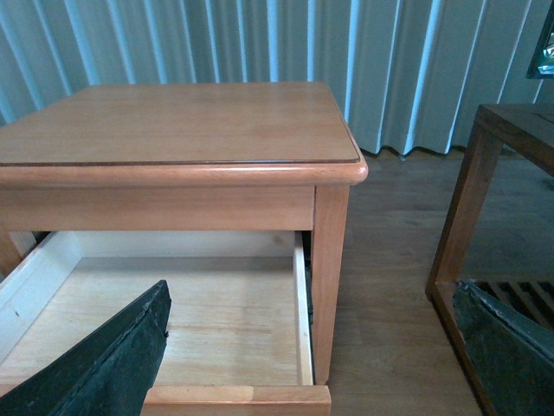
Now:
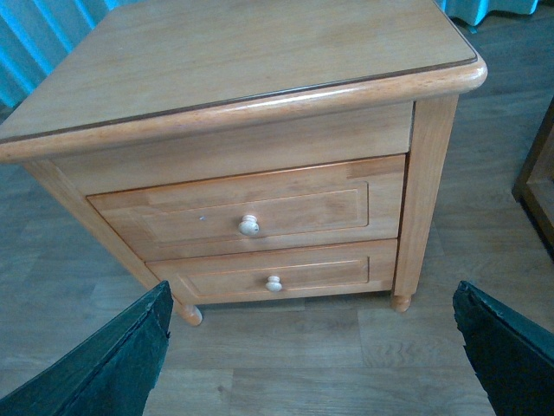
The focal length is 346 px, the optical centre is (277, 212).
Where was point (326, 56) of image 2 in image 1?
[251, 143]
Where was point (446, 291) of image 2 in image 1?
[360, 380]
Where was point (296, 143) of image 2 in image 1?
[217, 208]
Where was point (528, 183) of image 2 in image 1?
[436, 283]
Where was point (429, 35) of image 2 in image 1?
[331, 141]
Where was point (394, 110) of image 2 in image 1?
[298, 190]
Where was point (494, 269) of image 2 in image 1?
[405, 362]
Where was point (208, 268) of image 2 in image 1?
hidden
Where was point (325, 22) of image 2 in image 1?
[258, 120]
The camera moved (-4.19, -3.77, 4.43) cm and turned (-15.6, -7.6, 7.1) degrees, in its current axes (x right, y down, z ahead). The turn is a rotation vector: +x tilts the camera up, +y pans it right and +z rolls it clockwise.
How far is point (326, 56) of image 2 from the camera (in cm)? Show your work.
Same point in image 1: (251, 143)
Lens distortion: small
Without the rotation = (251, 143) rotated by (15.6, 7.6, -7.1) degrees = (281, 38)
Parallax in x = 281 - 326 = -45 px
Pixels from centre = 281 - 277 = 4 px
Depth = (focal length * move right - pixels from centre * move ahead) / parallax = (346 * (-4.19) - 4 * 4.43) / (-45) = (-1449.74 - 17.72) / (-45) = -1467.46 / (-45) = 32.6 cm
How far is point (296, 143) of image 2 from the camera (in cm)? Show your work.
Same point in image 1: (217, 208)
Lens distortion: small
Without the rotation = (217, 208) rotated by (15.6, 7.6, -7.1) degrees = (256, 117)
Parallax in x = 256 - 296 = -40 px
Pixels from centre = 256 - 277 = -21 px
Depth = (focal length * move right - pixels from centre * move ahead) / parallax = (346 * (-4.19) - (-21) * 4.43) / (-40) = (-1449.74 - (-93.03)) / (-40) = -1356.71 / (-40) = 33.9 cm
